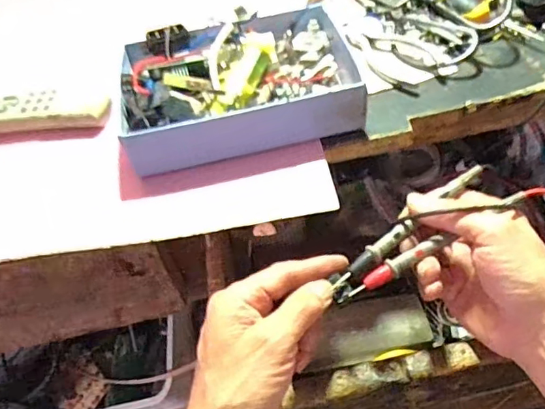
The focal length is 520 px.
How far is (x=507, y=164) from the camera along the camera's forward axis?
540 millimetres

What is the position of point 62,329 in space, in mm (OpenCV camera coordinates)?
(-213, 127, 537)

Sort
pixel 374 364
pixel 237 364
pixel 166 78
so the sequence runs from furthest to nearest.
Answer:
pixel 166 78 → pixel 374 364 → pixel 237 364

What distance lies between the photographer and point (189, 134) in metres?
0.384

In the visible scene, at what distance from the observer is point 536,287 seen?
12.04 inches

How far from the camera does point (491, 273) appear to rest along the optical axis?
12.60 inches

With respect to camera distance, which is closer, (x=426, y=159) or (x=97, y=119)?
(x=97, y=119)

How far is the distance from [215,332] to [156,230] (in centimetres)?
8.6

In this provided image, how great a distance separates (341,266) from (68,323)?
12.48 inches

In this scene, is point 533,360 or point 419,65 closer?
point 533,360

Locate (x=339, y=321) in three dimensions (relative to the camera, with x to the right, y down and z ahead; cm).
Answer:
(5.9, 10.3, 45.6)

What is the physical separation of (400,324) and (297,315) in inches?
6.42

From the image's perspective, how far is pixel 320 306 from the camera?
1.095ft

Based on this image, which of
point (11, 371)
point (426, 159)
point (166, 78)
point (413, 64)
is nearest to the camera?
point (166, 78)

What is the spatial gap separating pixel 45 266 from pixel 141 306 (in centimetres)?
10.1

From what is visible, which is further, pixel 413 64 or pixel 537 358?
pixel 413 64

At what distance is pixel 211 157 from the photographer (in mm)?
398

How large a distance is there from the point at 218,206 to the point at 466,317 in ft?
0.621

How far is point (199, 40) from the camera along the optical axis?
0.436m

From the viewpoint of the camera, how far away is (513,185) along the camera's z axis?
0.509m

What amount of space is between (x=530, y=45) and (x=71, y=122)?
0.401 metres

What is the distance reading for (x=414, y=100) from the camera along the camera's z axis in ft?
1.368

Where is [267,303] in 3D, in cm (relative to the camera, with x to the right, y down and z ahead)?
(-0.3, 6.4, 33.7)
